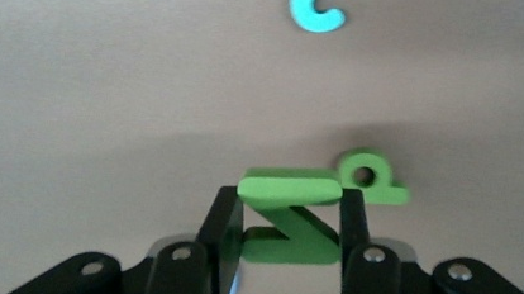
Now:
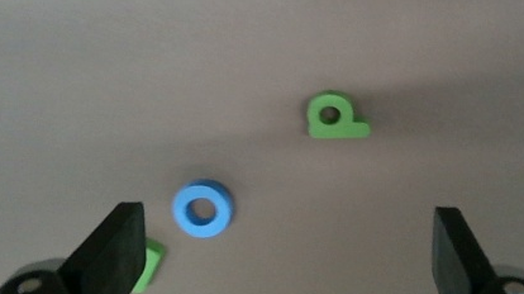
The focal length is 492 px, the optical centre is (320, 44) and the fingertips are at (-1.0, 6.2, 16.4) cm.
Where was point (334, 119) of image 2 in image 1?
[369, 181]
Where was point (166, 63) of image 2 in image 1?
[182, 102]
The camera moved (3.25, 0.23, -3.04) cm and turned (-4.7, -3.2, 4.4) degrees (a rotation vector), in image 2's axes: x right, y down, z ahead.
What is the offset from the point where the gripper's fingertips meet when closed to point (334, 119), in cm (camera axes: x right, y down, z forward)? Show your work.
In image 1: (369, 181)
Lens distortion: small
Without the rotation = (369, 181) rotated by (4.7, 3.2, -4.4) degrees = (404, 134)
Shift in x = 404 - 334 = 70 px
Pixels from centre = 404 - 320 = 84 px
Depth = (focal length * move right - pixels from centre * move ahead) / shift = (492 * 3.25 - 84 * (-3.04)) / 70 = (1599 - (-255.36)) / 70 = 1854.36 / 70 = 26.5 cm
Right of the camera = (x - centre x) * depth / focal length = (334 - 320) * 26.5 / 492 = 0.8 cm
Down from the camera = (y - centre y) * depth / focal length = (119 - 44) * 26.5 / 492 = 4.0 cm
From the fingertips = (right, down, depth) - fingertips = (0.8, 4.0, 26.5) - (-1.0, 6.2, 16.4) = (1.8, -2.2, 10.1) cm
Is that point where the fingertips would close? no
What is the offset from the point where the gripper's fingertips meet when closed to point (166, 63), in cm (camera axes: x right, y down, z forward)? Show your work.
In image 1: (182, 102)
Lens distortion: small
Without the rotation = (182, 102) rotated by (4.7, 3.2, -4.4) degrees = (215, 70)
Shift in x = 215 - 166 = 49 px
Pixels from centre = 215 - 320 = -105 px
Depth = (focal length * move right - pixels from centre * move ahead) / shift = (492 * 3.25 - (-105) * (-3.04)) / 49 = (1599 - 319.2) / 49 = 1279.8 / 49 = 26.1 cm
Right of the camera = (x - centre x) * depth / focal length = (166 - 320) * 26.1 / 492 = -8.2 cm
Down from the camera = (y - centre y) * depth / focal length = (63 - 44) * 26.1 / 492 = 1.0 cm
From the fingertips = (right, down, depth) - fingertips = (-8.2, 1.0, 26.1) - (-1.0, 6.2, 16.4) = (-7.2, -5.2, 9.7) cm
Is that point where the fingertips would close? no
